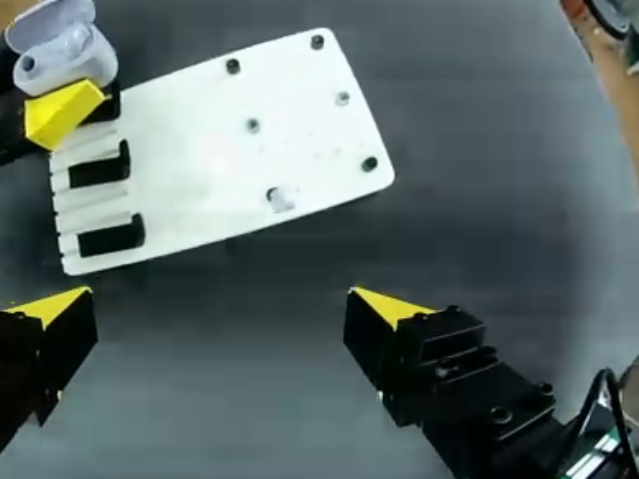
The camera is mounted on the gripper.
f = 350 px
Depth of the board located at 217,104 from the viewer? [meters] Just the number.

0.271

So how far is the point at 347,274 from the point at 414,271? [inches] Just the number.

2.3

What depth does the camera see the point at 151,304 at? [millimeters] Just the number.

263

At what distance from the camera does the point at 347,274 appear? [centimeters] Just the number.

27.9

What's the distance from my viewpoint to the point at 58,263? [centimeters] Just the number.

25.4

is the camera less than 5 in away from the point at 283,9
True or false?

False

